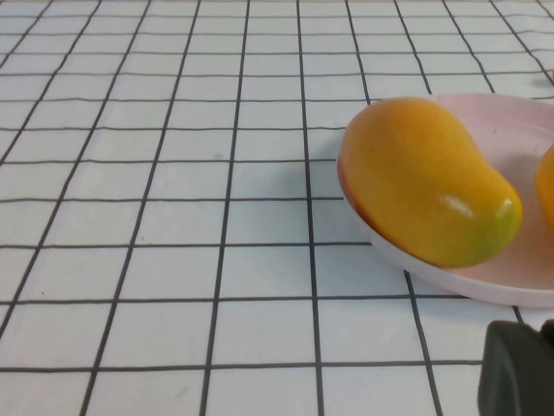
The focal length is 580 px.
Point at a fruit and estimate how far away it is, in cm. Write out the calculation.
Location: (416, 175)
Endpoints: (372, 227), (475, 145)
Span in the image = sqrt((475 - 372)^2 + (227 - 145)^2) = 132 px
Physical span ≈ 6.2 cm
Distance from the camera = focal length * physical span / span in the image = 580 * 6.2 / 132 = 27.2 cm
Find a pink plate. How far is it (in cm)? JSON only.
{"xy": [537, 272], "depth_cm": 29.8}
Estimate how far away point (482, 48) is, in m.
0.504
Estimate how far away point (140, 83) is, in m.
0.452
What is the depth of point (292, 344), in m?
0.266
